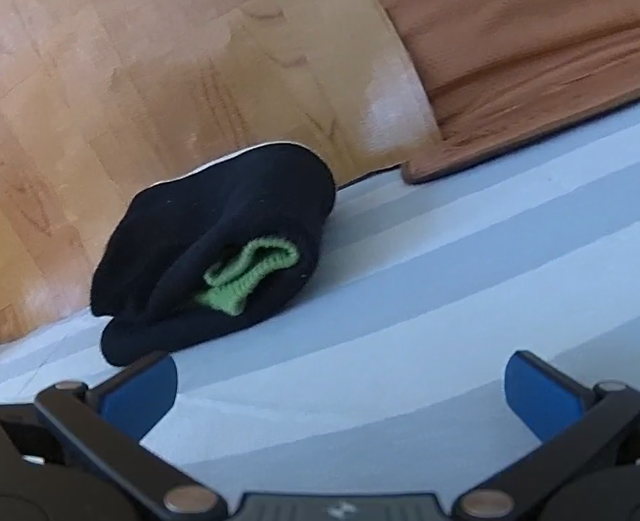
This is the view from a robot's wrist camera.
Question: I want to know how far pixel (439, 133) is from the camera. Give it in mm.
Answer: ~414 millimetres

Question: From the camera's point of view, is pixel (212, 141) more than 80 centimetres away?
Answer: no

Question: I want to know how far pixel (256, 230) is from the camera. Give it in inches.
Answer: ~10.4 inches

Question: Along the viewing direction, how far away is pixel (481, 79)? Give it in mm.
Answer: ~401 millimetres

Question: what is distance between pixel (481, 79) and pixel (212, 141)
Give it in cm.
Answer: ~25.1 centimetres

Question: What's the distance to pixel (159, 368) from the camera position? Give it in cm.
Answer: ~12.6 centimetres

